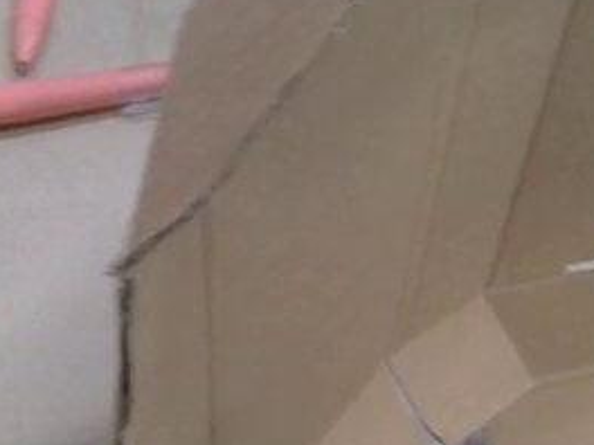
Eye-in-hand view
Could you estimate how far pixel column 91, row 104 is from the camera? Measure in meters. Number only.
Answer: 0.31
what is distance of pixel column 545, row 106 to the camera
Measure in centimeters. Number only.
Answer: 28
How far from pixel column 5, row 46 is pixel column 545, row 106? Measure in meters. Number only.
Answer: 0.16
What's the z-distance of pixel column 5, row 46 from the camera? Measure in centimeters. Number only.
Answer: 30
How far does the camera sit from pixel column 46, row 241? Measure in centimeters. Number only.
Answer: 28
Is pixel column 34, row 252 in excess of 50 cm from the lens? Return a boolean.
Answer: False
